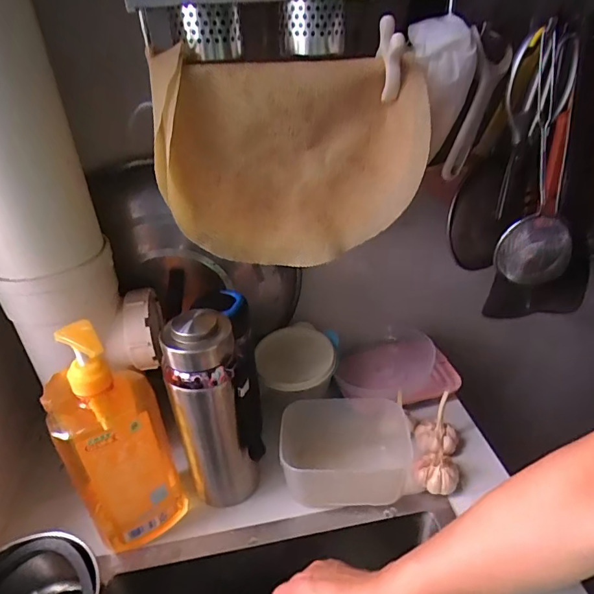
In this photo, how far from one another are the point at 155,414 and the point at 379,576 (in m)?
0.256

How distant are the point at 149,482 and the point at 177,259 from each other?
253 millimetres

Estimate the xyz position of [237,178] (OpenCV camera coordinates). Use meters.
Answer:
(-0.057, -0.113, 0.431)

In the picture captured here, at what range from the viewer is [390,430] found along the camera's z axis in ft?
1.944

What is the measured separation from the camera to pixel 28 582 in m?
0.426

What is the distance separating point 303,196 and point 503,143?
0.920 ft

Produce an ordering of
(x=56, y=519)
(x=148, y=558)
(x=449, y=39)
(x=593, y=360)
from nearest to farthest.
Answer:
(x=449, y=39), (x=148, y=558), (x=56, y=519), (x=593, y=360)

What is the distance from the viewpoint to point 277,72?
385 mm

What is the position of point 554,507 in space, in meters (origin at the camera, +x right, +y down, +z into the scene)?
(0.185, 0.151, 0.326)

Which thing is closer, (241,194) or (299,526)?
(241,194)

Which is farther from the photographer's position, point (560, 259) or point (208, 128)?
point (560, 259)

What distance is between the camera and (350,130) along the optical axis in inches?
16.86

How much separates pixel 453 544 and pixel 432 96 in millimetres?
387

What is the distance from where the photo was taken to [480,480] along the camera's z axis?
1.760ft

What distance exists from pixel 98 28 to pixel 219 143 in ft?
0.441

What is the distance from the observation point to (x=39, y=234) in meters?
0.422

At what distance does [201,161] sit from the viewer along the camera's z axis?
16.56 inches

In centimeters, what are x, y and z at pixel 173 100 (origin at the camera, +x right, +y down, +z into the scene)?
(-10.2, -16.2, 37.3)

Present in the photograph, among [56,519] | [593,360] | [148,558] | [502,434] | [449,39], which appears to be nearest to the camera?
[449,39]

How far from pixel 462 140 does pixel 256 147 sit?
219 millimetres

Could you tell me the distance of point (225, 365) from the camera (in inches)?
17.42

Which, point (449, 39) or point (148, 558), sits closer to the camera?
point (449, 39)

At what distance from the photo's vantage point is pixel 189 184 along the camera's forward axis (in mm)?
423
